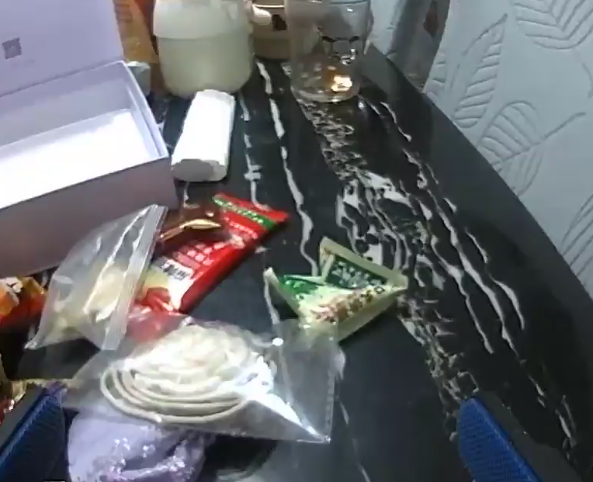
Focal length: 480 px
Query: Compare the depth of the spot at (494, 253) and the spot at (66, 175). Which is farther? Tell me briefly.
Result: The spot at (66, 175) is deeper.
Query: Need the closer of the spot at (278, 268) and the spot at (281, 357) to the camera. Tell me briefly.
Result: The spot at (281, 357), I think.
Query: How far do you reckon the spot at (281, 357) is from the spot at (469, 325)? Tell me briefly.
Result: Roughly 12.5 cm in a straight line.
Query: So is the spot at (575, 37) further from the camera than 68 cm, would you say? Yes or no?
Result: no
Query: Quick one: depth of the spot at (469, 325)? Tell me briefly.
Result: Depth: 26.7 cm.
Query: What distance is the spot at (390, 296) from the camera at? Tell me briefly.
Result: Roughly 26.6 cm from the viewpoint.
